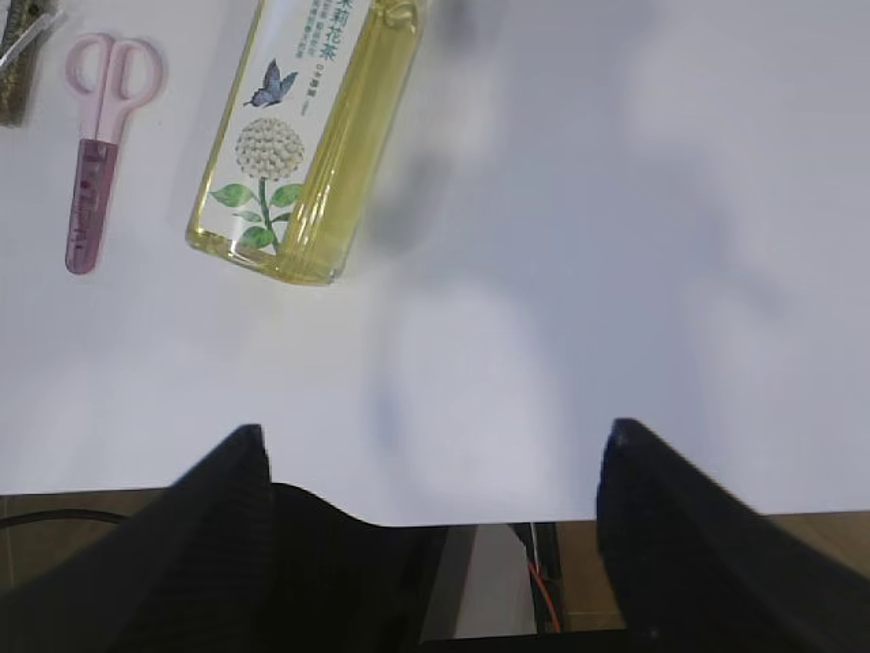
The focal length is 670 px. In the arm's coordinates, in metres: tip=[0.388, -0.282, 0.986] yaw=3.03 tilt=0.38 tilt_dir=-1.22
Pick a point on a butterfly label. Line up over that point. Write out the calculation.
Butterfly label: at (303, 44)
Going straight down, the gripper lands at: (496, 319)
Offset right in the image ≈ -0.074 m
Offset up in the image ≈ 0.115 m
Image right, in the arm's axes = (cos(yaw), sin(yaw)) = (cos(3.03), sin(3.03)) = (-0.994, 0.111)
Image up, in the arm's axes = (-sin(yaw), cos(yaw)) = (-0.111, -0.994)
Move = offset right × image right + offset up × image up = -0.074 × (-0.994, 0.111) + 0.115 × (-0.111, -0.994) = (0.061, -0.123) m
Goal = tip + move = (0.388, -0.282) + (0.061, -0.123) = (0.449, -0.405) m
Distance to move = √(0.061² + (-0.123)²) = 0.137 m
Lined up already (within 0.02 m)? 0.137 ≥ 0.02, so no
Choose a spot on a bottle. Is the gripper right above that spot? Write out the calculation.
Bottle: at (324, 64)
Going straight down, the gripper lands at: (496, 319)
Offset right in the image ≈ -0.066 m
Offset up in the image ≈ 0.106 m
Image right, in the arm's axes = (cos(yaw), sin(yaw)) = (cos(3.03), sin(3.03)) = (-0.994, 0.111)
Image up, in the arm's axes = (-sin(yaw), cos(yaw)) = (-0.111, -0.994)
Move = offset right × image right + offset up × image up = -0.066 × (-0.994, 0.111) + 0.106 × (-0.111, -0.994) = (0.054, -0.113) m
Goal = tip + move = (0.388, -0.282) + (0.054, -0.113) = (0.442, -0.395) m
Distance to move = √(0.054² + (-0.113)²) = 0.125 m
Lined up (within 0.02 m)? 0.125 ≥ 0.02, so no
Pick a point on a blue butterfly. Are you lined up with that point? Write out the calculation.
Blue butterfly: at (276, 87)
Going straight down, the gripper lands at: (496, 319)
Offset right in the image ≈ -0.085 m
Offset up in the image ≈ 0.098 m
Image right, in the arm's axes = (cos(yaw), sin(yaw)) = (cos(3.03), sin(3.03)) = (-0.994, 0.111)
Image up, in the arm's axes = (-sin(yaw), cos(yaw)) = (-0.111, -0.994)
Move = offset right × image right + offset up × image up = -0.085 × (-0.994, 0.111) + 0.098 × (-0.111, -0.994) = (0.074, -0.107) m
Goal = tip + move = (0.388, -0.282) + (0.074, -0.107) = (0.462, -0.389) m
Distance to move = √(0.074² + (-0.107)²) = 0.130 m
Lined up (within 0.02 m)? 0.130 ≥ 0.02, so no
